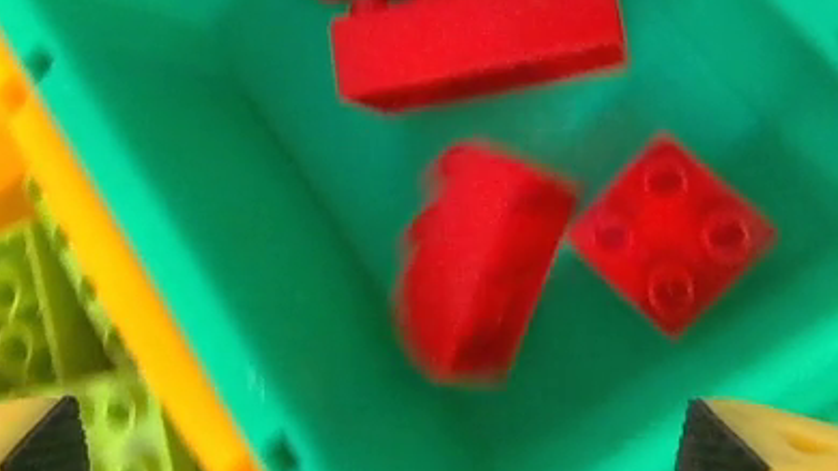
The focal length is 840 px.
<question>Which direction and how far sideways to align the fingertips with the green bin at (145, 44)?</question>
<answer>The lateral shift required before the jaws line up with the green bin at (145, 44) is 5.6 centimeters to the left.</answer>
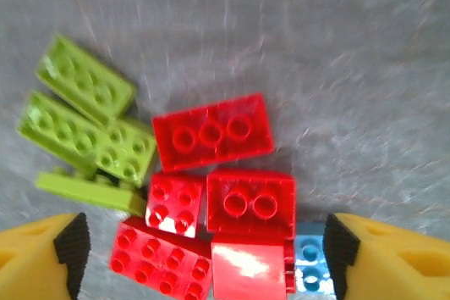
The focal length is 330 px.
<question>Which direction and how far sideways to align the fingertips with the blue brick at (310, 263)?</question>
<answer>The lateral shift required before the jaws line up with the blue brick at (310, 263) is 5.4 centimeters to the right.</answer>
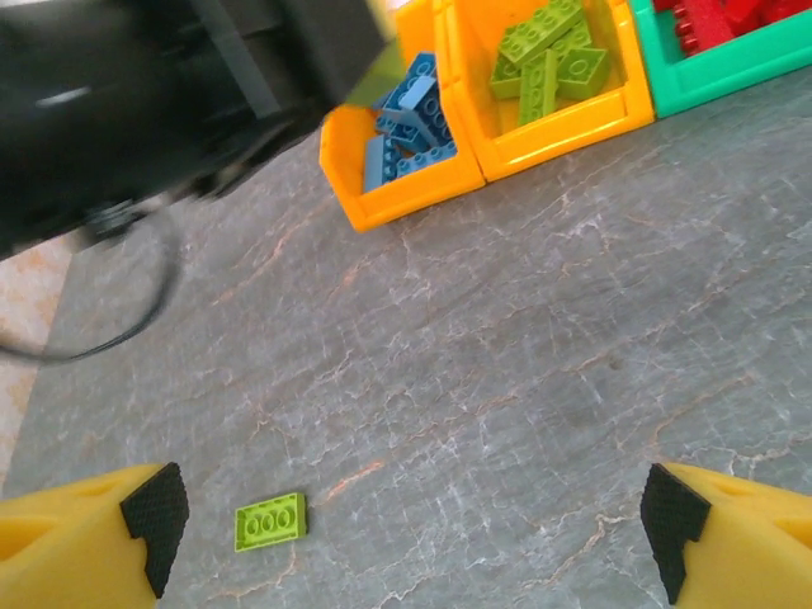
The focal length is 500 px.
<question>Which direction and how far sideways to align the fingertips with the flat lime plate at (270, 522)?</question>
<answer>The lateral shift required before the jaws line up with the flat lime plate at (270, 522) is 11.0 centimeters to the left.</answer>
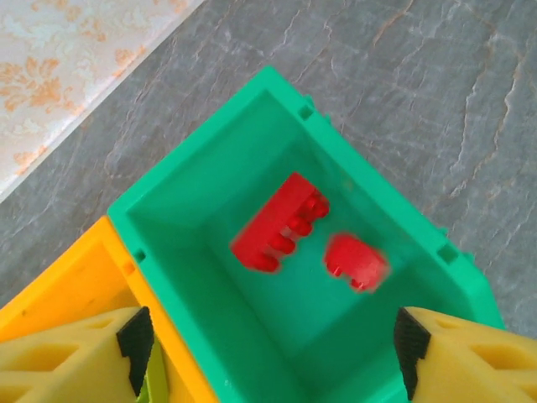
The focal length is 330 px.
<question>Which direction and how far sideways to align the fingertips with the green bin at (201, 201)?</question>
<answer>The lateral shift required before the jaws line up with the green bin at (201, 201) is 4.7 centimeters to the left.</answer>
